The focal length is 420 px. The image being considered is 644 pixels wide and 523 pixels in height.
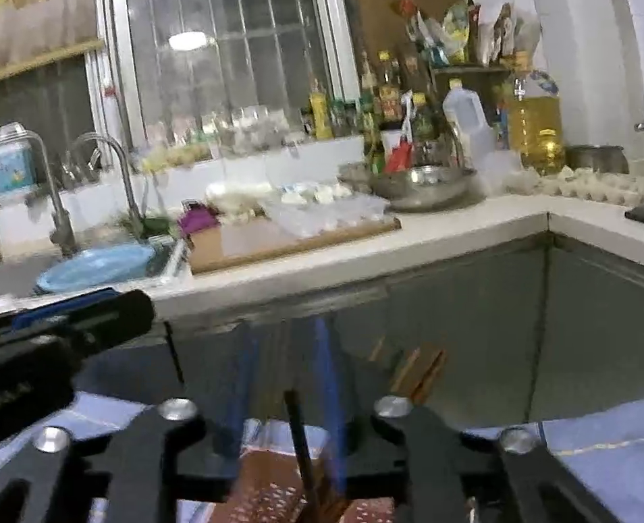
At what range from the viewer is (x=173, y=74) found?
1195mm

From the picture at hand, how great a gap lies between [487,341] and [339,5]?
3.416ft

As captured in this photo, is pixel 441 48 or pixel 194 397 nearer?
pixel 194 397

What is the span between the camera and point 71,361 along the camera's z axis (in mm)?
81

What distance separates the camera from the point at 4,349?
0.245ft

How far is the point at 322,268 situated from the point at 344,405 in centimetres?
57.7

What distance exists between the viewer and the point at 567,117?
3.218 ft

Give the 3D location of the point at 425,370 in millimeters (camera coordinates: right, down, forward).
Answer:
(64, 67, 244)

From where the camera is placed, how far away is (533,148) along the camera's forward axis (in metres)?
0.92

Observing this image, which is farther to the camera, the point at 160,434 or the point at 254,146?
the point at 254,146

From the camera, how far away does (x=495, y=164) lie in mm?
896

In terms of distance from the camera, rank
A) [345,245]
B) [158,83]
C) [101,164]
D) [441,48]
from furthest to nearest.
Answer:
[158,83]
[101,164]
[441,48]
[345,245]

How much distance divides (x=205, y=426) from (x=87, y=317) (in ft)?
0.25

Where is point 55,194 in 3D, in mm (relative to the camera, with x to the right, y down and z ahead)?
(-665, -159, 873)

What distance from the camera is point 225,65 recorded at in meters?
1.24

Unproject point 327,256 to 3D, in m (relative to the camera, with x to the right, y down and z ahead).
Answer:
(0.010, -0.009, 0.694)

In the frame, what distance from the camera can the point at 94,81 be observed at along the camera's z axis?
1.01m

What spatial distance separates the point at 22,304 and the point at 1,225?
0.57m

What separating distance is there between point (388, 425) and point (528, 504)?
34 millimetres

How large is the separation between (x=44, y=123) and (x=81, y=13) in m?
0.36

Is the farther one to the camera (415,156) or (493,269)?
(415,156)

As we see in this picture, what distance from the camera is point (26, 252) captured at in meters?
1.00

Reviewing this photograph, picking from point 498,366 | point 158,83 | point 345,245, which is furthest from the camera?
point 158,83
